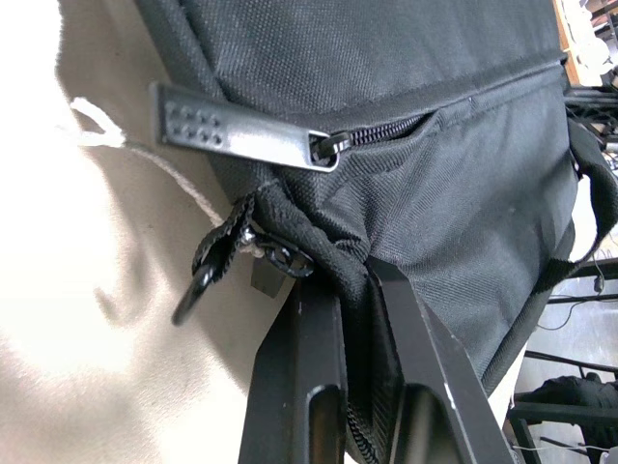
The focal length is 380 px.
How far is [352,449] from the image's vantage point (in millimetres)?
77

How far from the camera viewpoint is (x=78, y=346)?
0.086 m

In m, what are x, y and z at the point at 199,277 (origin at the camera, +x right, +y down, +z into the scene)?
(-0.021, 0.009, 0.073)

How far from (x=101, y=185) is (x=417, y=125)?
89mm

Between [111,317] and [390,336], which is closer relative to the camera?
[390,336]

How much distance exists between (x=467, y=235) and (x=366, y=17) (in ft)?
0.261

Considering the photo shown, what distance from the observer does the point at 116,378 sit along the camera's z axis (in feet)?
0.295

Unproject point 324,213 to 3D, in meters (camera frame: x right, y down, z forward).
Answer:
(0.004, -0.004, 0.081)

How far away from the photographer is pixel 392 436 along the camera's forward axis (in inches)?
2.51

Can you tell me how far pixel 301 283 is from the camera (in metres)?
0.073

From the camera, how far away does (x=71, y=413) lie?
84 mm

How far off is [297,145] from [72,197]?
54 mm

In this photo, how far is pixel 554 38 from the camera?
24.2 centimetres

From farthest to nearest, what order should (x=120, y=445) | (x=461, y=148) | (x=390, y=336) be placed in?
(x=461, y=148), (x=120, y=445), (x=390, y=336)

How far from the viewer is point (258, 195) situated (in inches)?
2.87

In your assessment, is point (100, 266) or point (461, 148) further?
point (461, 148)
